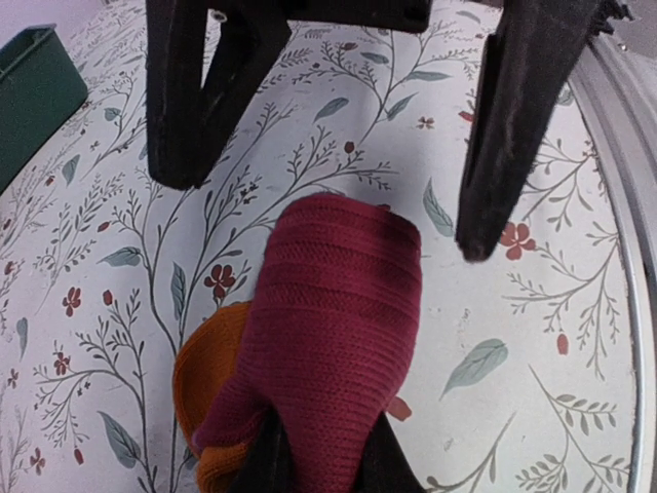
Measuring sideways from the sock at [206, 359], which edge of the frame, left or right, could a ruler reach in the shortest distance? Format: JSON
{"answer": "left"}

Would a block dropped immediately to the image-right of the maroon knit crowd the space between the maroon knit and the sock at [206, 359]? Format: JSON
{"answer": "no"}

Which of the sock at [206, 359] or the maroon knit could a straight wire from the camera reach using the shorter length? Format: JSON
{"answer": "the maroon knit"}

